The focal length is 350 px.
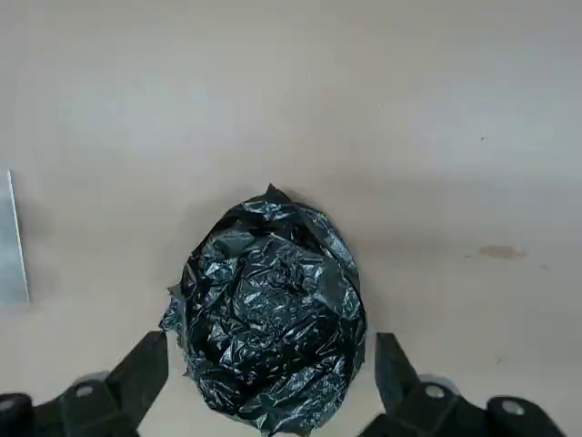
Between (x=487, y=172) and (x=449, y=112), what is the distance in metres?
0.116

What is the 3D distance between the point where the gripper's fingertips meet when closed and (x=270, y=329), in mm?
467

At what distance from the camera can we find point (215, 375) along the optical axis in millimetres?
590

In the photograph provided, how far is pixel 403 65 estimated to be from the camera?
0.531 m

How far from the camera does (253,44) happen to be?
0.523 m

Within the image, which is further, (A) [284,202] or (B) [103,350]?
(B) [103,350]

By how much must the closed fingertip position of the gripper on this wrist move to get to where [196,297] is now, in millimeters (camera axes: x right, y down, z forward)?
(-138, 62, 383)

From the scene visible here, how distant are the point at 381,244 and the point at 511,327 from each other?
0.934ft

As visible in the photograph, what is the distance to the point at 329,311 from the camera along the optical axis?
0.599m

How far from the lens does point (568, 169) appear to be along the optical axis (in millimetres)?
565

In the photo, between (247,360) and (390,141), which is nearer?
(390,141)

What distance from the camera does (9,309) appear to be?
1.993 feet

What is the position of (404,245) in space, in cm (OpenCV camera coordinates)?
(18.6, 3.7, 58.9)

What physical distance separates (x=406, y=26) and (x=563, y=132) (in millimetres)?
300

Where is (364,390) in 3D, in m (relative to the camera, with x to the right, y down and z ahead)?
(0.131, 0.306, 0.644)

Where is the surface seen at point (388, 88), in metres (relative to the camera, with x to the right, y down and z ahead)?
(0.147, -0.206, 0.537)

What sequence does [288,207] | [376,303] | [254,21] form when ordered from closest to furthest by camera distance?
[288,207] < [254,21] < [376,303]

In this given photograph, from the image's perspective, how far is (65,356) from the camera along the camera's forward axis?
62.8 cm

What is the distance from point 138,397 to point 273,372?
0.531 m

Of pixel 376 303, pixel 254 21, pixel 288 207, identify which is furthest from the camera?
pixel 376 303

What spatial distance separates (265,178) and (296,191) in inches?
2.10

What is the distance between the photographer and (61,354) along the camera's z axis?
627mm

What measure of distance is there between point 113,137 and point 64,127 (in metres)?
0.077

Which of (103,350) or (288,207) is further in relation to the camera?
(103,350)

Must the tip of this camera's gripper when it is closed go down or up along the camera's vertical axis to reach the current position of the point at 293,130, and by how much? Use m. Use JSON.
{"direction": "up", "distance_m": 0.195}

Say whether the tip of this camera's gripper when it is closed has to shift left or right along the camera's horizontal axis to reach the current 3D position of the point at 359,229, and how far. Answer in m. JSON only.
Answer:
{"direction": "right", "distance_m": 0.119}

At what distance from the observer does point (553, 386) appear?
64.5cm
